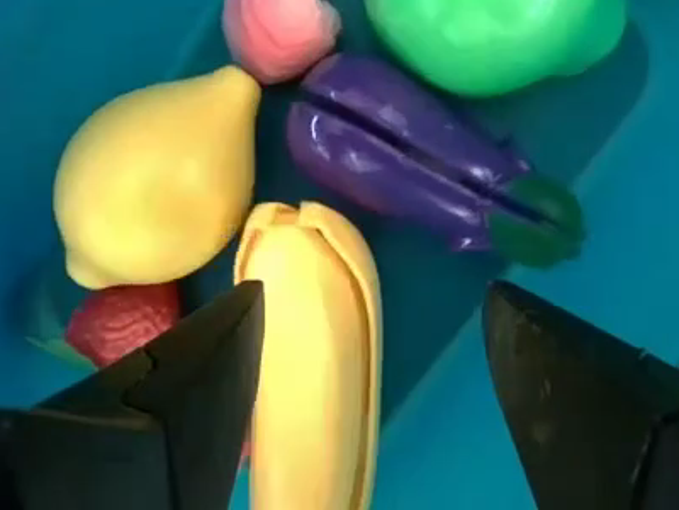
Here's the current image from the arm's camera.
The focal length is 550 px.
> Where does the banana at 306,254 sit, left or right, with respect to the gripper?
Left.
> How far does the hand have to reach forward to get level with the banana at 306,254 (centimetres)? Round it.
Approx. 1 centimetre.
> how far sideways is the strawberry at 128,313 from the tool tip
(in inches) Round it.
Left 2 inches.
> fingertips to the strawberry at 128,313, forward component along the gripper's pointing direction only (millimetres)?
Approx. 21 millimetres.
